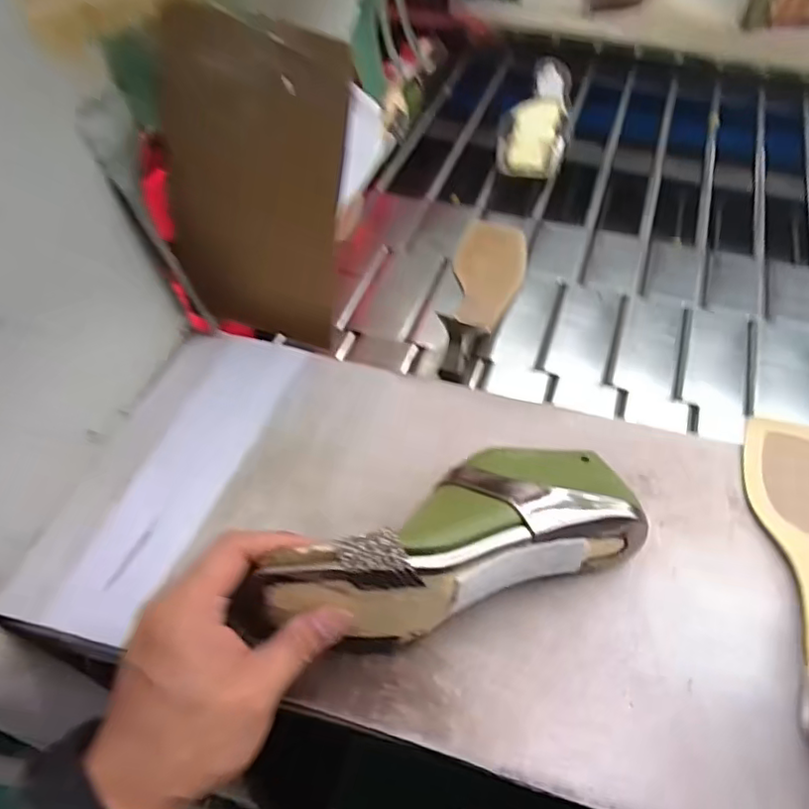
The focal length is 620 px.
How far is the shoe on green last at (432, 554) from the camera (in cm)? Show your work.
Edge pixels: (233, 628), (626, 482)
Real span ≈ 25.1 cm
Span in pixels = sqrt((626 - 233)^2 + (628 - 482)^2) = 419 px
Distance = focal length * real span / span in pixels = 620 * 25.1 / 419 = 37.1 cm
